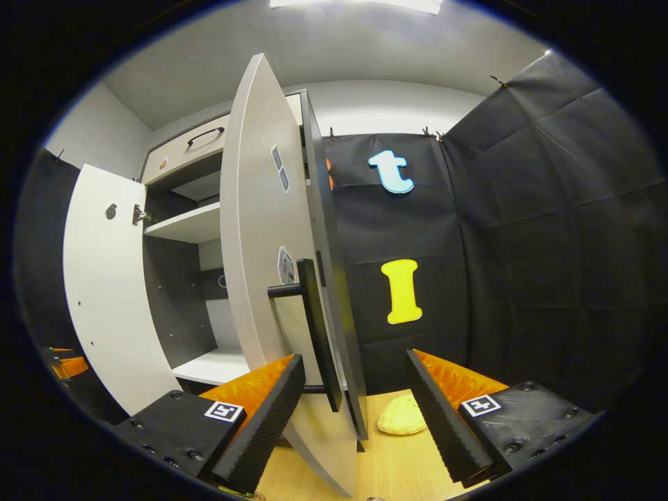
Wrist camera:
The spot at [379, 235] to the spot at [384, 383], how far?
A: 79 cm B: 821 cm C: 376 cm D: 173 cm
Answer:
A
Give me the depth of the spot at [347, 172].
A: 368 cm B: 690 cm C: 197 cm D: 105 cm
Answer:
D
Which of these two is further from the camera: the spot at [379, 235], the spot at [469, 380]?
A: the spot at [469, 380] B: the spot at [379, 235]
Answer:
B
